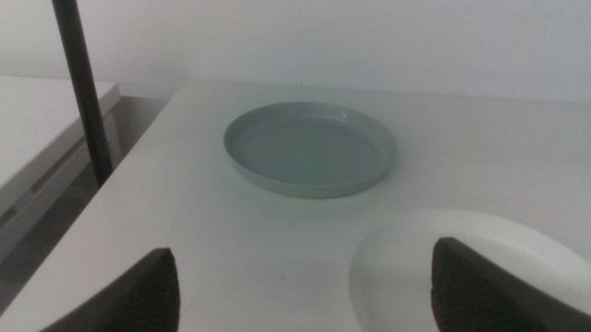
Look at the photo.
Say whether the dark pole at (83, 88) is left of the gripper.
A. Yes B. No
A.
Please tell me the depth of the dark pole at (83, 88) as seen from the camera.
A. 99 centimeters B. 157 centimeters C. 63 centimeters D. 40 centimeters
D.
